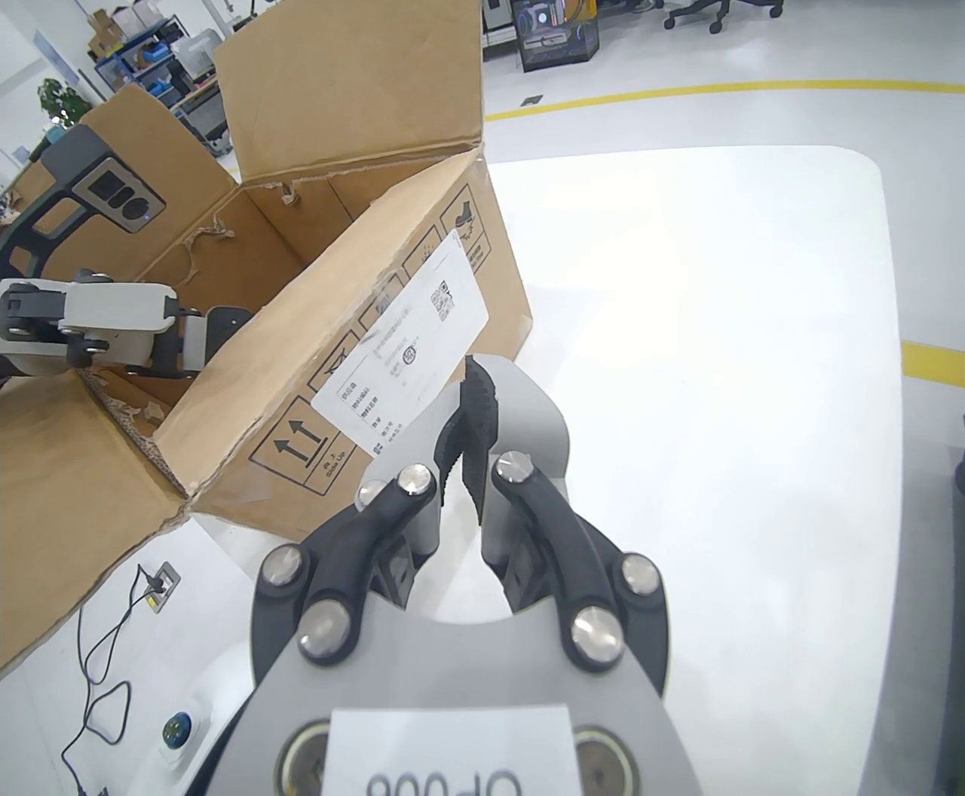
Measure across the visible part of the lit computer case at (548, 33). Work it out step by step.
True size ~ 51.4 cm
Edge pixels: (516, 36), (599, 29)
Size in the image = sqrt((599 - 516)**2 + (36 - 29)**2) = 83 px
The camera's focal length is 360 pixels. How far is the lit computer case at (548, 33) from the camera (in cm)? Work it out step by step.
Depth = focal length * true size / size in the image = 360 * 51.4 / 83 = 222.9 cm
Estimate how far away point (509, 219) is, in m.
0.446
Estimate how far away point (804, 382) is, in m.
0.225
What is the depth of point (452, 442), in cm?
10.6
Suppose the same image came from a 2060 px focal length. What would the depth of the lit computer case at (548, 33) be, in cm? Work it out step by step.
Depth = focal length * true size / size in the image = 2060 * 51.4 / 83 = 1275.7 cm
